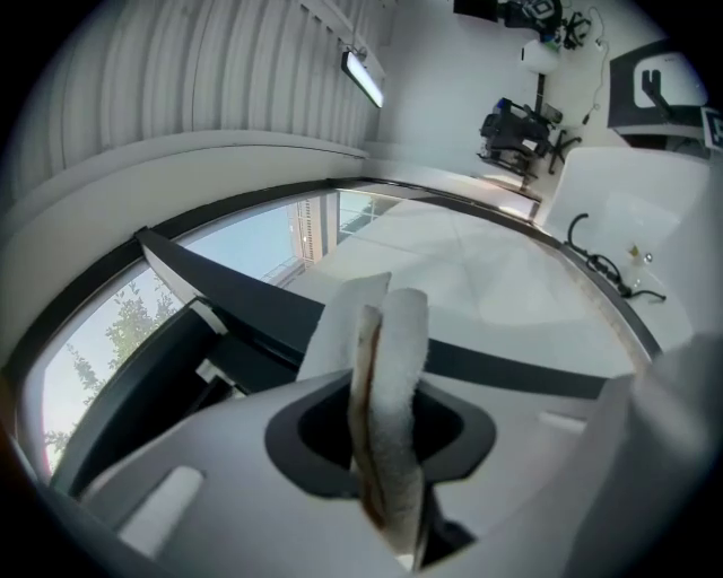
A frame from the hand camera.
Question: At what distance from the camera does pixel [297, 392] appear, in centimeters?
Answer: 6.7 cm

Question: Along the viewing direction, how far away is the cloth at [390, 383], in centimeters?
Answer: 8.1 cm

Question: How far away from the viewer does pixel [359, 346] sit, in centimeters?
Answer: 8.9 cm

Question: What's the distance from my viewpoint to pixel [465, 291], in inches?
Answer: 13.5 in

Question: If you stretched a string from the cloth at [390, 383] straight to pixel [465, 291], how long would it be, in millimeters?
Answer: 334 mm

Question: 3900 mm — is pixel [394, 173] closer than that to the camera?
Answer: yes

